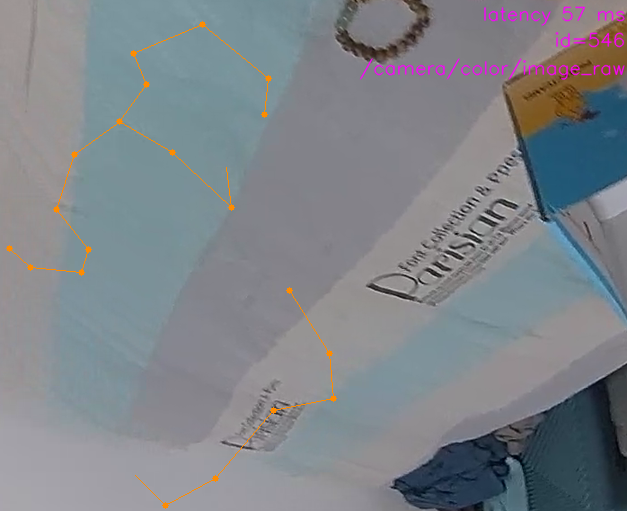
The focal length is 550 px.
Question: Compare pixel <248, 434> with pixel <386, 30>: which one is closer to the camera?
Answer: It's pixel <386, 30>.

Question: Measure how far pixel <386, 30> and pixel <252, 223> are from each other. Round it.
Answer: My estimate is 25 cm.

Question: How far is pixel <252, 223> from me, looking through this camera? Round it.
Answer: About 53 cm.

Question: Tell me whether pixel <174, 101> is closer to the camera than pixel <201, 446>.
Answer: yes

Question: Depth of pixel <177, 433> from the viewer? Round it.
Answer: I'd say 102 cm.

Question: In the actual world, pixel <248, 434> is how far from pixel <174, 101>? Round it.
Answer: About 75 cm apart.

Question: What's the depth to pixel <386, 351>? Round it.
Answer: I'd say 76 cm.

